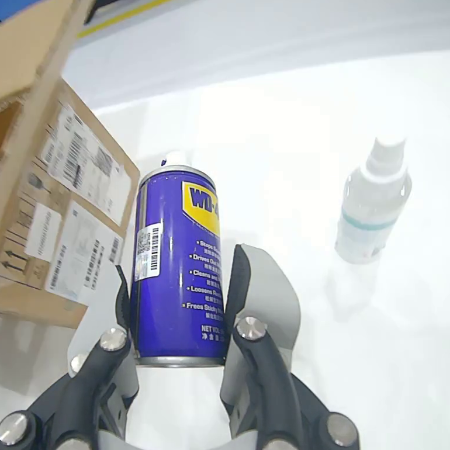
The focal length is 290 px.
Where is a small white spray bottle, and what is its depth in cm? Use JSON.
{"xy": [376, 191], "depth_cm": 17.4}
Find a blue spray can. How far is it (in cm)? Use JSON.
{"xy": [176, 281], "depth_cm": 10.4}
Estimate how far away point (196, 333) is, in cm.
9.8
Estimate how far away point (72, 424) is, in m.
0.06
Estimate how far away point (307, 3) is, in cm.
134.7
